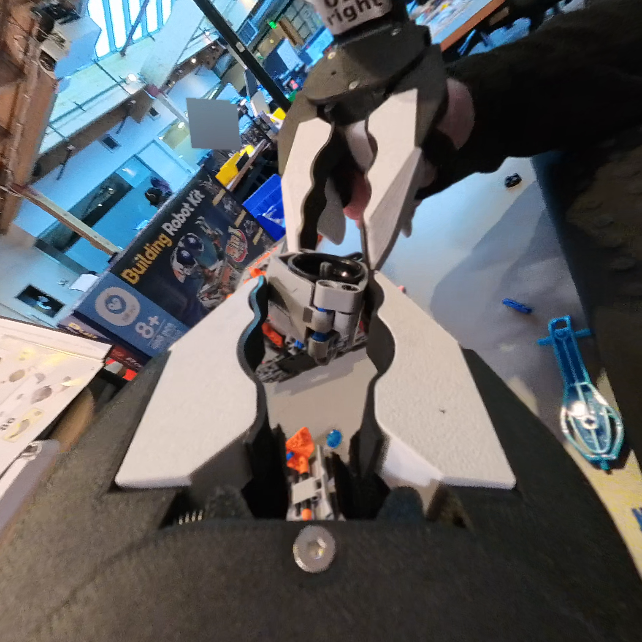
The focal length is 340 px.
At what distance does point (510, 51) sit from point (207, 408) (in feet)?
1.076

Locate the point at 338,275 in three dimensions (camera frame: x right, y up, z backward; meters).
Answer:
(0.006, 0.017, -0.128)

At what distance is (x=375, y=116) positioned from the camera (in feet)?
0.577

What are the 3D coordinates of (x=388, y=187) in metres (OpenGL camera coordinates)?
(0.030, 0.061, -0.154)

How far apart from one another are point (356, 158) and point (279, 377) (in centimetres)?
27.1

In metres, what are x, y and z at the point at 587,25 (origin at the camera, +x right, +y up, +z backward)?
(0.188, 0.209, -0.237)

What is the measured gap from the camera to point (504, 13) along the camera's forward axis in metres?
1.280

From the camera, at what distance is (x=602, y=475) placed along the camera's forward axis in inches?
6.85

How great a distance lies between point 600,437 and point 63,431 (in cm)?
41.4

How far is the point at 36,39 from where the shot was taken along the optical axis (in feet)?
11.489

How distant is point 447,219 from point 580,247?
0.567ft

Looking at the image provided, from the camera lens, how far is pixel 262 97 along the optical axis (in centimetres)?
322.7

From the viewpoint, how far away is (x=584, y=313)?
0.219 m

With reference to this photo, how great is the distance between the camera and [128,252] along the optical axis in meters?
0.411

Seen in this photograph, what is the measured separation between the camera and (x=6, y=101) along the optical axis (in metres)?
4.578

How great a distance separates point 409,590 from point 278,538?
0.062 feet

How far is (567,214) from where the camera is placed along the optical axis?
25.9cm

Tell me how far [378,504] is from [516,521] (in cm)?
20.8
